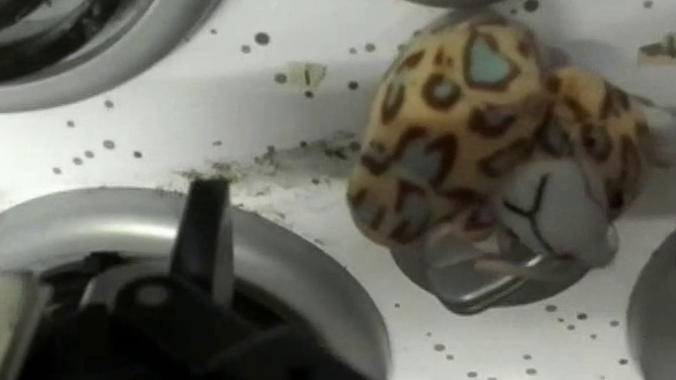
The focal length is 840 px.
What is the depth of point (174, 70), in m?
0.194
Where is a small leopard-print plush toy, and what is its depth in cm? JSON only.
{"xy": [510, 151], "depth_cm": 16.2}
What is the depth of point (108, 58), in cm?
18.4
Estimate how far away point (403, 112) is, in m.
0.163
